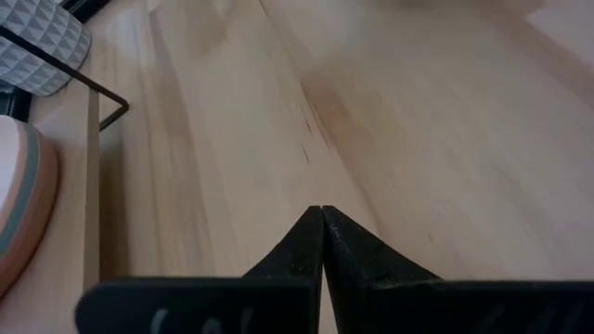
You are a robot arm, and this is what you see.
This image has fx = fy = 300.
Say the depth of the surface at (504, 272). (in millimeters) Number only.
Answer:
139
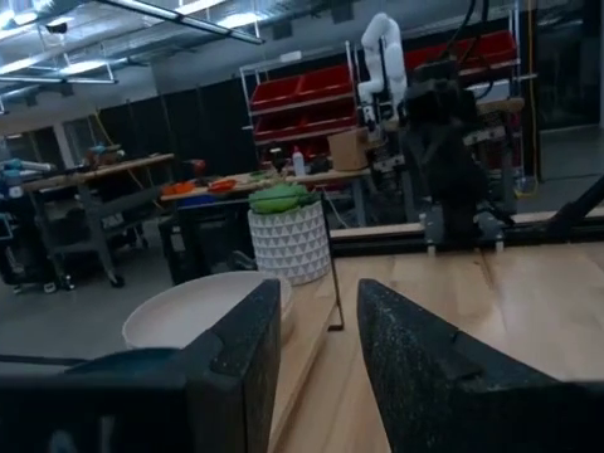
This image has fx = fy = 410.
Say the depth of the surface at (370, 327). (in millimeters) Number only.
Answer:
93
